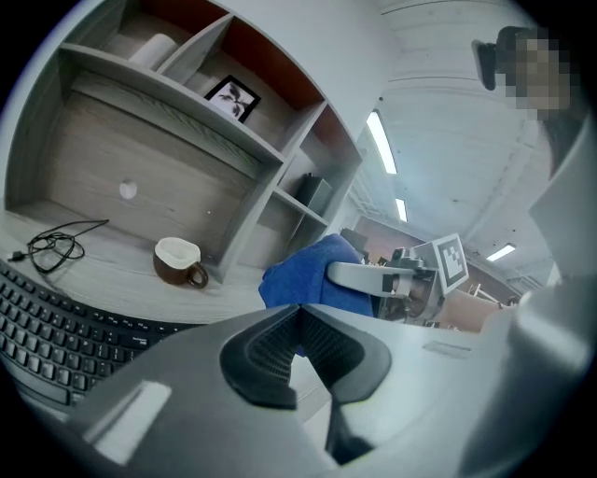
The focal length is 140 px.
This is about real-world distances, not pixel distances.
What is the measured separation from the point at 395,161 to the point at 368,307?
3.180m

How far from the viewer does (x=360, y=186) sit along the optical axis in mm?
3923

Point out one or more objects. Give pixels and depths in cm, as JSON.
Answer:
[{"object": "cloth", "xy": [302, 280], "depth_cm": 16.1}, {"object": "cup", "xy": [178, 261], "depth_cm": 21.9}]

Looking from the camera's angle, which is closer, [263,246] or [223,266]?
[223,266]

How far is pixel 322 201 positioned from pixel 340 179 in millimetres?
122

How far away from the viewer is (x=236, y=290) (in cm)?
33.7

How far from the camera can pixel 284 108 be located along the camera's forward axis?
0.344m

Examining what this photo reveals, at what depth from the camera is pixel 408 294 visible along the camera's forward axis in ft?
0.452

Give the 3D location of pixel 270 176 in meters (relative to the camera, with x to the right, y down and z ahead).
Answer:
(-0.063, -0.143, 0.313)

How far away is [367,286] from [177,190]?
0.450m

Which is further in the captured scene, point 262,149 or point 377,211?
point 377,211

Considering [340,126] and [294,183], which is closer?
[340,126]

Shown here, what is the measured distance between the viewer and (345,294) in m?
0.157

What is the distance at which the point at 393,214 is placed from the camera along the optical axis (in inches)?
170.69

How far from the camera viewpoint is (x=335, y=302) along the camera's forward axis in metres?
0.155

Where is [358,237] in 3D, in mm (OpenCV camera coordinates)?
(1120, 5, 2464)

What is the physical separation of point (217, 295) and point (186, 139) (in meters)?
0.376

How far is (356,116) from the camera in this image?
53.9 cm
